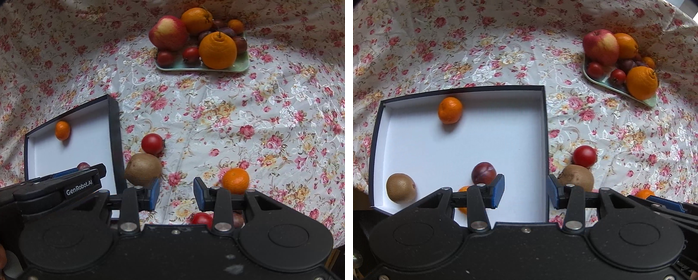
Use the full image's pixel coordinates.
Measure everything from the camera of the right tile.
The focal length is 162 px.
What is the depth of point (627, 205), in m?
0.073
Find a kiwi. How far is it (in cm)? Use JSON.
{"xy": [401, 188], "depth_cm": 18.2}
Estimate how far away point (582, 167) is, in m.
0.207
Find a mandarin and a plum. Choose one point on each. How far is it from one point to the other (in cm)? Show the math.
Mandarin: at (450, 109), depth ≈ 21.7 cm
Plum: at (484, 172), depth ≈ 20.0 cm
Offset in the image plane ≈ 10.5 cm
Depth offset = 21.7 − 20.0 = 1.7 cm
Straight-line distance = √(offset in the image plane² + depth offset²) = √(10.5² + 1.7²) = 10.6 cm
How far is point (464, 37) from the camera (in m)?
0.288
